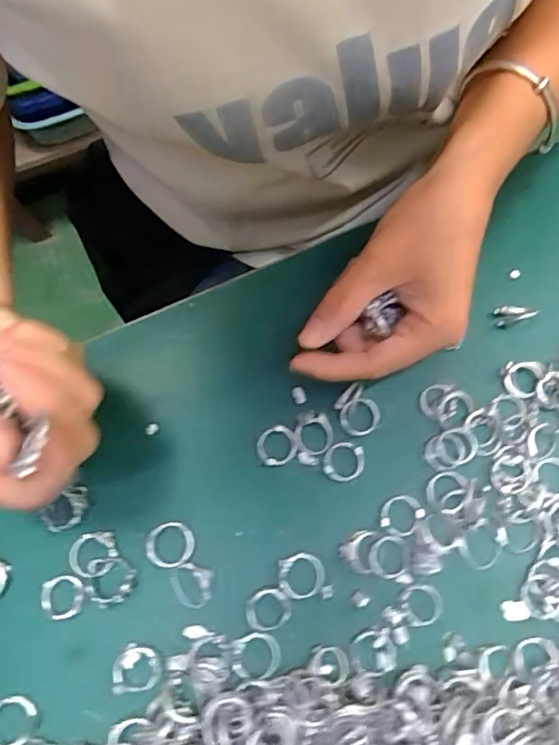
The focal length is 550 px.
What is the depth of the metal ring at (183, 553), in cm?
27.8
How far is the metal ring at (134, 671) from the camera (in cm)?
26.3
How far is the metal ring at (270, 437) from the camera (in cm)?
29.7
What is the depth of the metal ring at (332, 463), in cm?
29.6
